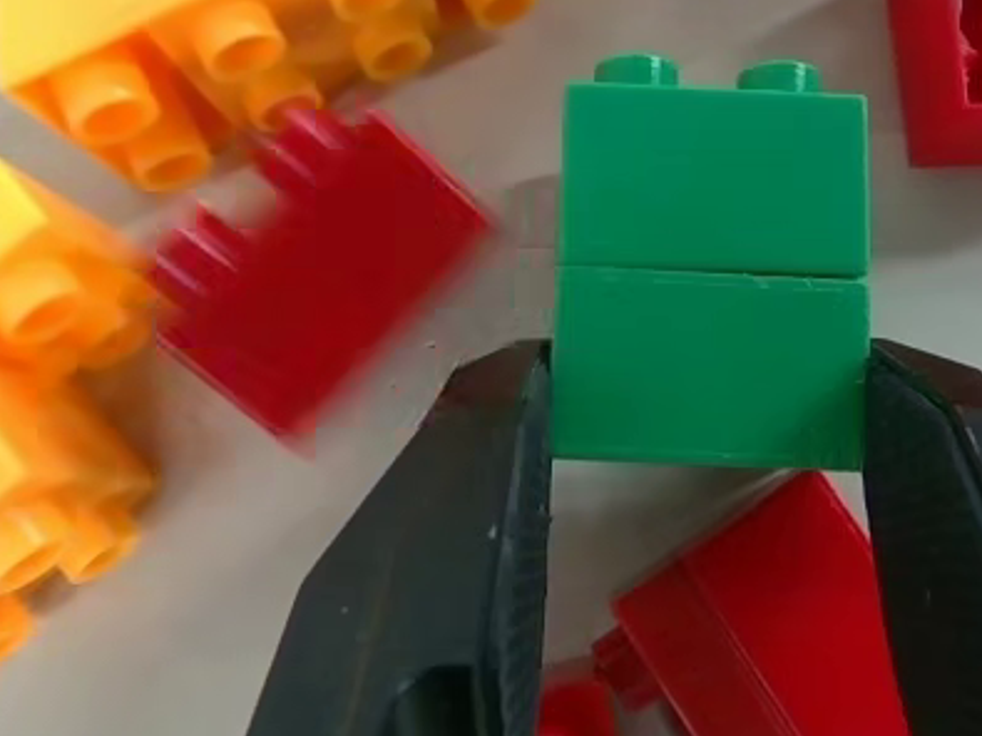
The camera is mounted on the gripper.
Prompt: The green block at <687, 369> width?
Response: 1.8 centimeters

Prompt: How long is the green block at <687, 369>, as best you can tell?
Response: 3.0 centimeters

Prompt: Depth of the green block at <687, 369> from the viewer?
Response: 9.6 centimeters

